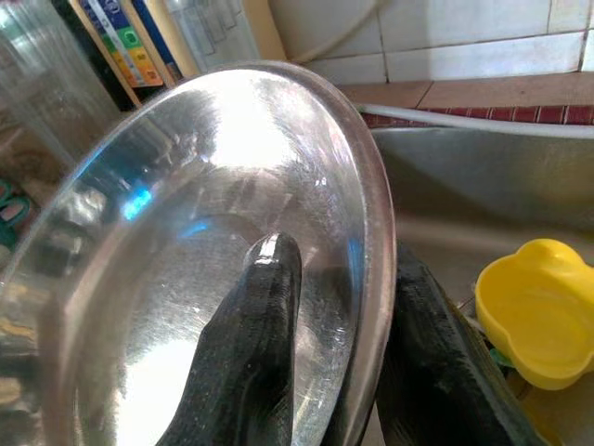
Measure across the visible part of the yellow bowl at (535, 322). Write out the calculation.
Actual span ≈ 12.9 cm
Edge pixels: (535, 240), (535, 385)
Span in pixels = 385 - 240 = 145 px
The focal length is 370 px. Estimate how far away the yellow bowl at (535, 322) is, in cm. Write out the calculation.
Distance = focal length × actual span / span in pixels = 370 × 12.9 / 145 = 32.9 cm
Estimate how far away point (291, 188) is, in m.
0.14
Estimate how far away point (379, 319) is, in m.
0.06
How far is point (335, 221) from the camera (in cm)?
11.3
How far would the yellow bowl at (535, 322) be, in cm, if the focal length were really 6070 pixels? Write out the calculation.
Distance = focal length × actual span / span in pixels = 6070 × 12.9 / 145 = 540.0 cm
